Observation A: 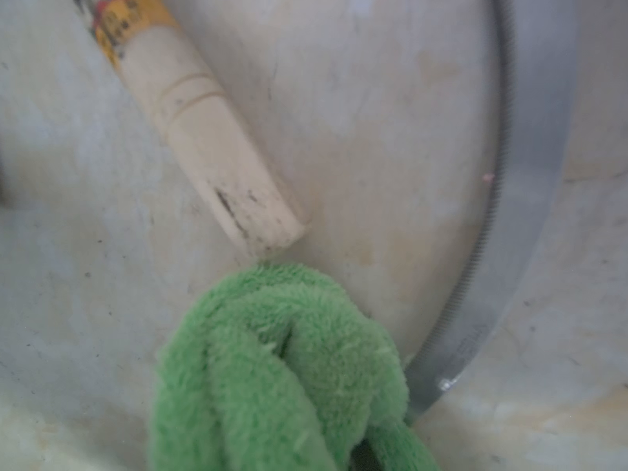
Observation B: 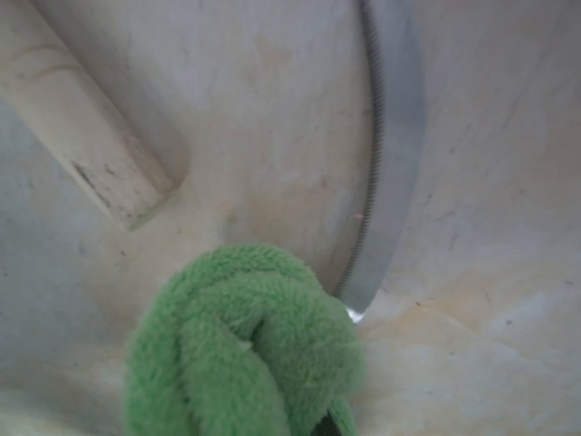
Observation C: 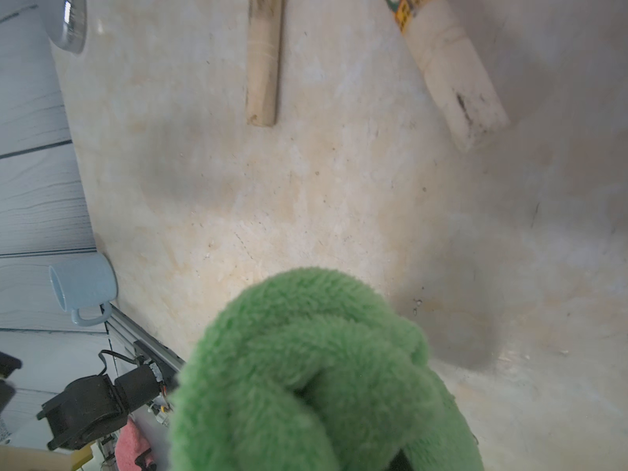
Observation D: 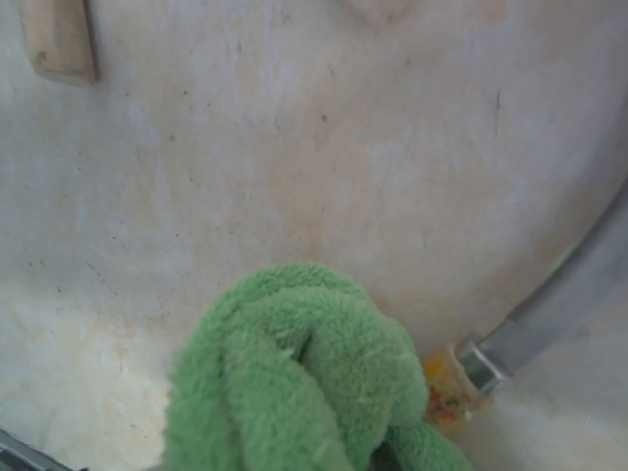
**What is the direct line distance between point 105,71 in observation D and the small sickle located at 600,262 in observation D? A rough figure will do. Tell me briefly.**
Straight line: 21 cm.

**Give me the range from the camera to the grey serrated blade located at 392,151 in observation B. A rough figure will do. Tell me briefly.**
I'd say 9 cm.

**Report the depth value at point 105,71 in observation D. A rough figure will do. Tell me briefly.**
14 cm from the camera.

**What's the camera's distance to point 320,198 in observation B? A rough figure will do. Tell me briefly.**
Depth: 9 cm.

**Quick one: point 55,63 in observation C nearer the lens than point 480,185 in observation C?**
No

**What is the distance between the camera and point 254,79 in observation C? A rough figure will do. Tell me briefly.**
About 20 cm from the camera.

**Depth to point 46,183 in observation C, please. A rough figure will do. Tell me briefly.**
The camera is 55 cm from point 46,183 in observation C.

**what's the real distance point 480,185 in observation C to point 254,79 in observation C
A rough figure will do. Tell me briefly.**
They're about 16 cm apart.

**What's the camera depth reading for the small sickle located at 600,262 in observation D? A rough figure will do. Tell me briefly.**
It's 7 cm away.

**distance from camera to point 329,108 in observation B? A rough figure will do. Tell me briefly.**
It's roughly 8 cm from the lens.

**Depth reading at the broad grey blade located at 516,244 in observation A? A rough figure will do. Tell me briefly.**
I'd estimate 8 cm.

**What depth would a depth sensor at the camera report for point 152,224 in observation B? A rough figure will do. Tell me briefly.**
That's 10 cm.

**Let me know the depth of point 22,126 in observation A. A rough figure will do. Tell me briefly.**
11 cm.

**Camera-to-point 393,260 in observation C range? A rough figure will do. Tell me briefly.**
That's 18 cm.

